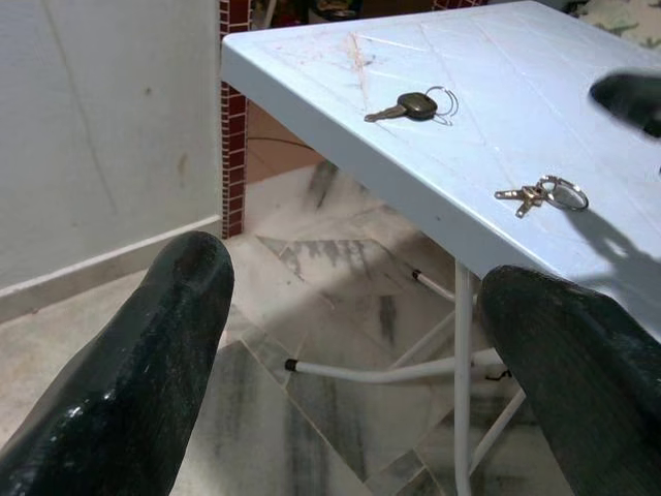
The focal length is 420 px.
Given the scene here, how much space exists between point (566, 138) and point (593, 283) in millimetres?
211

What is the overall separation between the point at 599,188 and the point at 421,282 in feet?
2.796

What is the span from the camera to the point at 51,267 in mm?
905

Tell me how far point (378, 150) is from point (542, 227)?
0.135m

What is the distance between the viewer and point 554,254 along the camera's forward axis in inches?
10.94

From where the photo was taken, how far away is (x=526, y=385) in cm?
8.6

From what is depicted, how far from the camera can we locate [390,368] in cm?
86.4

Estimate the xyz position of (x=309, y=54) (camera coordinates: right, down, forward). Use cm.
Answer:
(-2.3, -20.6, 44.5)

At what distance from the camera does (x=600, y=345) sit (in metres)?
0.066

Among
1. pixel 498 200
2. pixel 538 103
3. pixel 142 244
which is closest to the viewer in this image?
pixel 498 200

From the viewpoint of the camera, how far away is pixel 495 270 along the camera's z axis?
3.95 inches

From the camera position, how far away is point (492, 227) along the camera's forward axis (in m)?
0.288

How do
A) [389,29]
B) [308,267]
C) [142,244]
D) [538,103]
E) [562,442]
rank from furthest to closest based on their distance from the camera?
[308,267] > [142,244] > [389,29] > [538,103] > [562,442]

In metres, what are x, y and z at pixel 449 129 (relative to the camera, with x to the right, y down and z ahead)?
(0.108, -0.107, 0.380)

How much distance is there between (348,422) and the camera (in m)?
0.891

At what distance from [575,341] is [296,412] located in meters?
0.890

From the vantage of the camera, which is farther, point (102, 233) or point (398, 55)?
point (102, 233)

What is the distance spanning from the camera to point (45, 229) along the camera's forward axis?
2.795ft

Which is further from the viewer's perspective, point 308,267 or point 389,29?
point 308,267

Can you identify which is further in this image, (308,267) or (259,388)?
(308,267)

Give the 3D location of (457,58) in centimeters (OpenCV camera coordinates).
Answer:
(15.9, -23.8, 52.4)

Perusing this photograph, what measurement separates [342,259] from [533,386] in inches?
44.36

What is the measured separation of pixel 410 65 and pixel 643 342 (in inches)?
18.44
